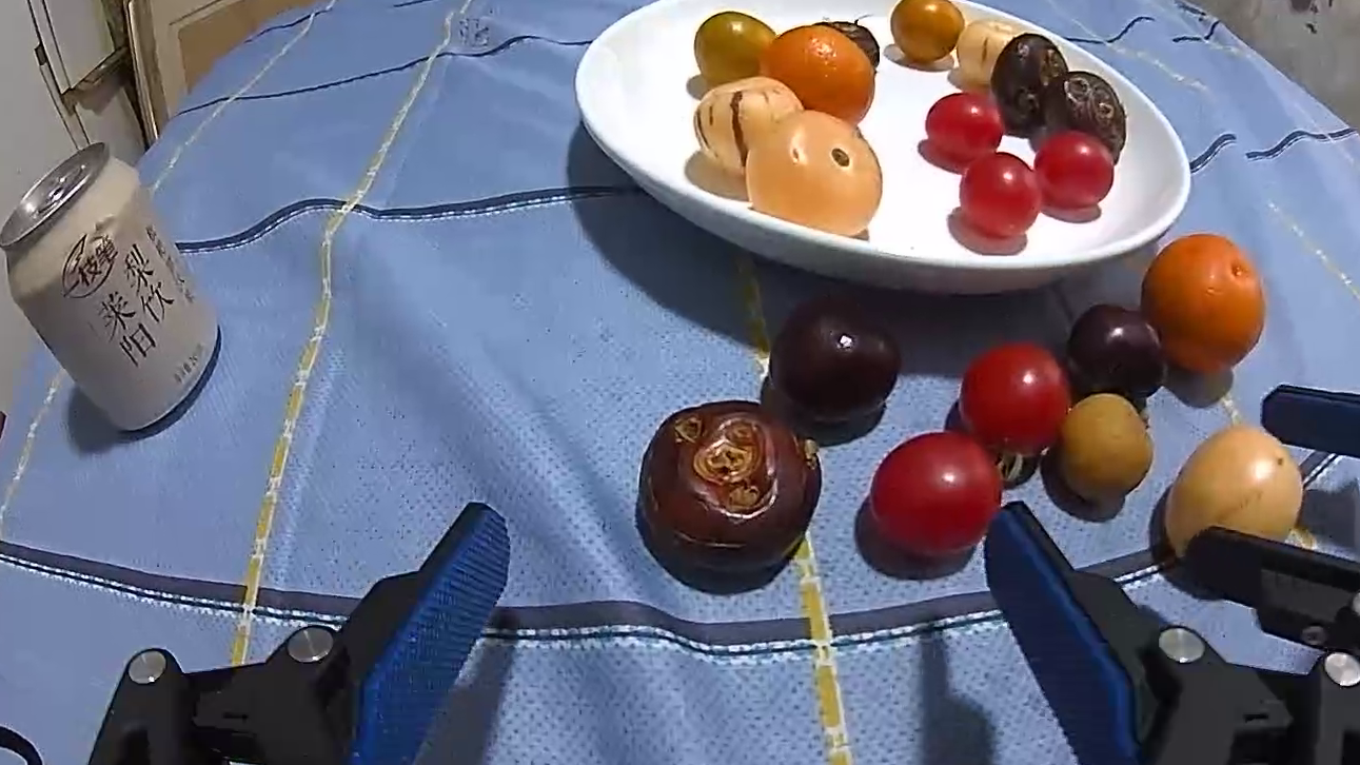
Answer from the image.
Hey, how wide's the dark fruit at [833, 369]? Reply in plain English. Best guess: 3.3 centimetres.
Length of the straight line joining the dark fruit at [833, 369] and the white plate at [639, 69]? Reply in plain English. Roughly 17.9 centimetres.
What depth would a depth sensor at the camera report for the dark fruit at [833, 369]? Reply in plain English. Roughly 16.1 centimetres.
